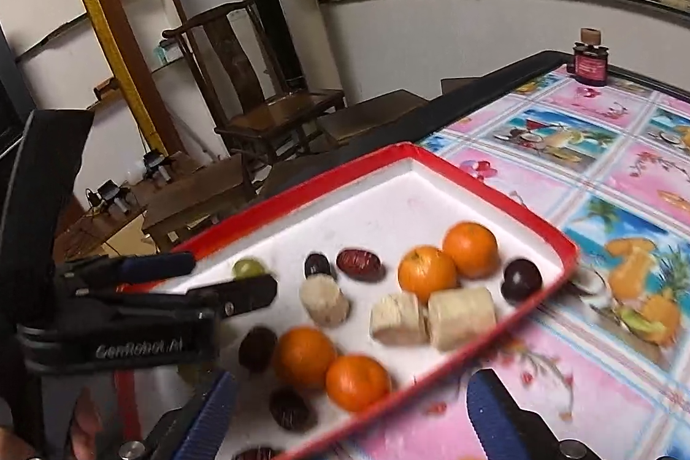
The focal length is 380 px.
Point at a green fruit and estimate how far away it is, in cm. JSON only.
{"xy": [241, 265], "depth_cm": 28.3}
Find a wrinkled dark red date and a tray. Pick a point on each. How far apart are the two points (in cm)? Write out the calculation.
Wrinkled dark red date: at (354, 262), depth: about 25.7 cm
Tray: at (395, 199), depth: about 32.9 cm
Difference across the image: about 6.9 cm
Depth difference = 32.9 - 25.7 = 7.2 cm
Total distance = sqrt(difference across the image^2 + depth difference^2) = sqrt(6.9^2 + 7.2^2) = 10.0 cm
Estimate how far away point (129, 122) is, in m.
1.601
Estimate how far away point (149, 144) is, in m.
1.707
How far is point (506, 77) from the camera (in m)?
0.503
